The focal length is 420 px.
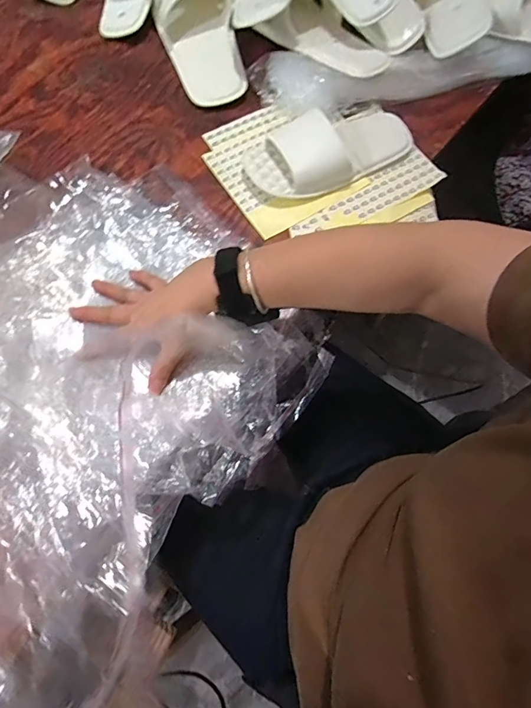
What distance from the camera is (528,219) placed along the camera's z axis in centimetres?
72.1

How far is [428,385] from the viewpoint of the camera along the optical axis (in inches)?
44.95

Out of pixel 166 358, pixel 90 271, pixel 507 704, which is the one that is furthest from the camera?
pixel 90 271

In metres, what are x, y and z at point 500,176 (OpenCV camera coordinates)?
(0.419, -0.316, 0.746)

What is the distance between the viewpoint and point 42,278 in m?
0.48

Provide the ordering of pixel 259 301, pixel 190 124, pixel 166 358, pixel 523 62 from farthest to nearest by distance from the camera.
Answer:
pixel 523 62 → pixel 190 124 → pixel 166 358 → pixel 259 301

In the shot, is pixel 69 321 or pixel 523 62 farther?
pixel 523 62

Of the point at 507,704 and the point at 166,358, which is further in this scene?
the point at 166,358

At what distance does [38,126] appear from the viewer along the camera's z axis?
0.57m

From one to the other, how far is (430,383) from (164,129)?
901 mm

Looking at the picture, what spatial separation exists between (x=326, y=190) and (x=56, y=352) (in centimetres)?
37.9

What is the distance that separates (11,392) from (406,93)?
65.9 centimetres

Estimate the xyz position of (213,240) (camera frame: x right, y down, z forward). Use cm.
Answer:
(-6.4, -13.9, 51.1)

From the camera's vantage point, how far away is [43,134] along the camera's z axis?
22.45 inches

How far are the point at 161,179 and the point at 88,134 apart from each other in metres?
0.13

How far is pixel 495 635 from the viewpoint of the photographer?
20.0 centimetres

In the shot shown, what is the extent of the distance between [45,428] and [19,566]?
12.7cm

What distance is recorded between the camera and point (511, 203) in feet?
2.40

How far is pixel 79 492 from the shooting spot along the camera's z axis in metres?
0.41

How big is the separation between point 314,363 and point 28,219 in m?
0.37

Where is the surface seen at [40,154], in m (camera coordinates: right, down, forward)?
(-0.302, -0.268, 0.562)

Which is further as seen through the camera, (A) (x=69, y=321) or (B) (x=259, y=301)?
(A) (x=69, y=321)

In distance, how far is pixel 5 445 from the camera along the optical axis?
0.41 metres
